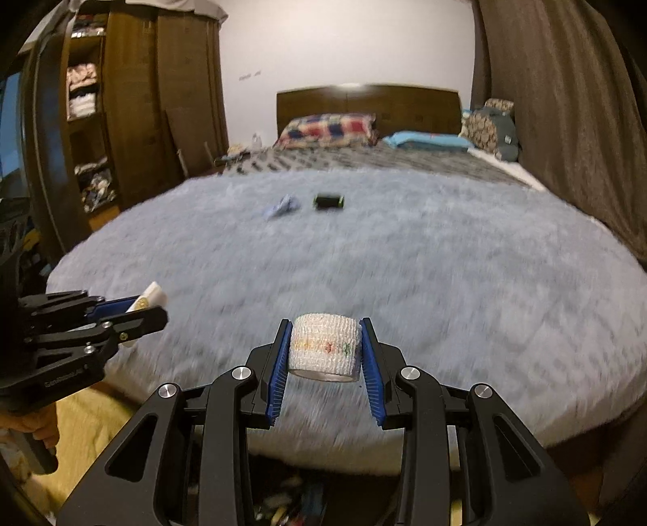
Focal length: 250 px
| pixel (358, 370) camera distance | 99 mm |
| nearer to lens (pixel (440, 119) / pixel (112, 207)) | pixel (112, 207) |
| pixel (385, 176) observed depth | 650 mm |
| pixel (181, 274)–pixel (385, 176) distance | 571 mm |
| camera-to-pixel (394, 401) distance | 68 mm |
